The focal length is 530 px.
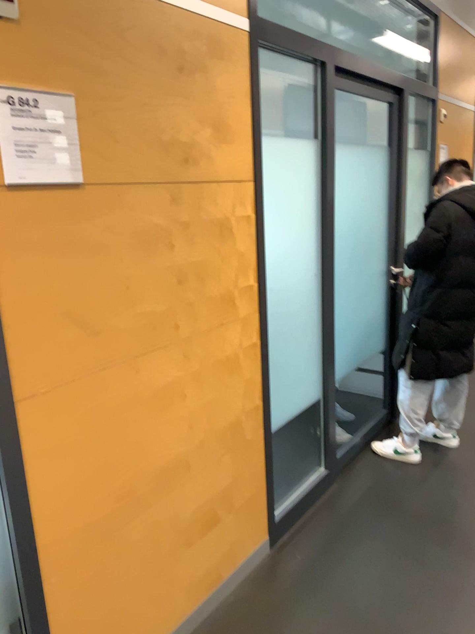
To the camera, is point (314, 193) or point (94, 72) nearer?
point (94, 72)

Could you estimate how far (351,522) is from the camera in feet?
8.00

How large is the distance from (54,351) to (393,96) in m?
2.46

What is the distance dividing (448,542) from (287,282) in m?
1.33

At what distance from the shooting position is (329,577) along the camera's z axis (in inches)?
83.0

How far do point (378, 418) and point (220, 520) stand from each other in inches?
64.9

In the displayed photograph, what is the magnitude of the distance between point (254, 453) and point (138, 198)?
1191 millimetres

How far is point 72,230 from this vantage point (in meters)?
1.34

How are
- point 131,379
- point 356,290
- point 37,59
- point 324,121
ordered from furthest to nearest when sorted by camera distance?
point 356,290, point 324,121, point 131,379, point 37,59

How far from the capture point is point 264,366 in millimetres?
2193

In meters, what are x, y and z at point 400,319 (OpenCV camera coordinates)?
(0.95, 0.05, 3.03)

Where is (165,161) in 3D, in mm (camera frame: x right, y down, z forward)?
(-215, -452, 1596)

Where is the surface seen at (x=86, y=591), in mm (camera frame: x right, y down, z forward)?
(-430, 808, 1509)

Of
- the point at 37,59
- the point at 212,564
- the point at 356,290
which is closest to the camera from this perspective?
the point at 37,59

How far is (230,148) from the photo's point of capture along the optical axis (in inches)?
73.2

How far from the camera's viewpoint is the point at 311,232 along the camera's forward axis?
2496 millimetres

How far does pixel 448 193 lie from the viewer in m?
2.76

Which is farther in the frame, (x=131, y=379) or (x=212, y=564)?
(x=212, y=564)

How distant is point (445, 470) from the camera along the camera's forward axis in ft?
9.39

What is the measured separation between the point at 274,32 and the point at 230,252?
2.93ft

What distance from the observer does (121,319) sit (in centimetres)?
151

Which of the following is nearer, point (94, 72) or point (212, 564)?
point (94, 72)

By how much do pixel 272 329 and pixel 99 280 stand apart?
0.96 metres
